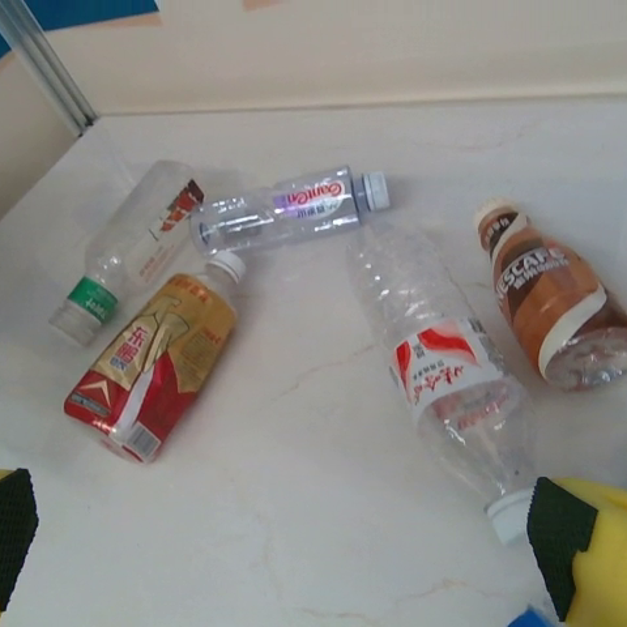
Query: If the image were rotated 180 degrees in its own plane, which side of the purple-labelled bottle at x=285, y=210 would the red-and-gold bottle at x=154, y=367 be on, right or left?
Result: Right.
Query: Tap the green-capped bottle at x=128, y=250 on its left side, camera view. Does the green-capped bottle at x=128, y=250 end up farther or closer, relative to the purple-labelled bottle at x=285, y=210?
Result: Closer.
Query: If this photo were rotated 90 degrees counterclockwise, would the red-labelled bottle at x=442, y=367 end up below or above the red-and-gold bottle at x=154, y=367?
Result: Above.
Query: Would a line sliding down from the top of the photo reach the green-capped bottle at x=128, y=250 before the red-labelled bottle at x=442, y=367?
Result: Yes.
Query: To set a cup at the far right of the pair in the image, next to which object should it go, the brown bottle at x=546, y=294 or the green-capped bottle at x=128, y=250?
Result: The brown bottle.
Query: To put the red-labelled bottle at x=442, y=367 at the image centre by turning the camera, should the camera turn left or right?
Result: Right.
